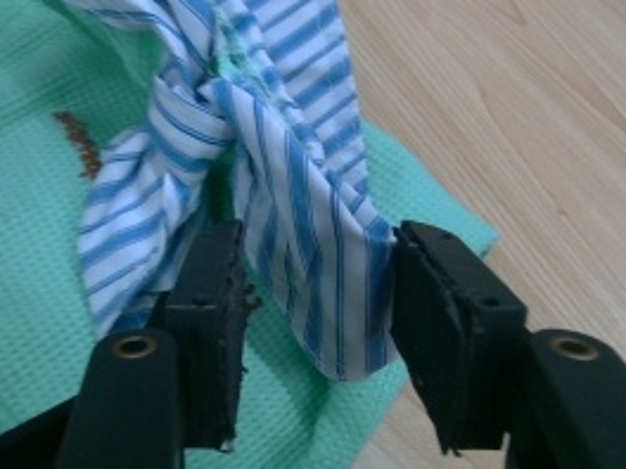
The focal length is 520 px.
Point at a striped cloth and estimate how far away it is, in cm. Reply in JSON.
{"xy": [254, 100], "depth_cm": 9.8}
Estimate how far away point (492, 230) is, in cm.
17.7
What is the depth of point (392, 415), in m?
0.147
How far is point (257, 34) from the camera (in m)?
0.121
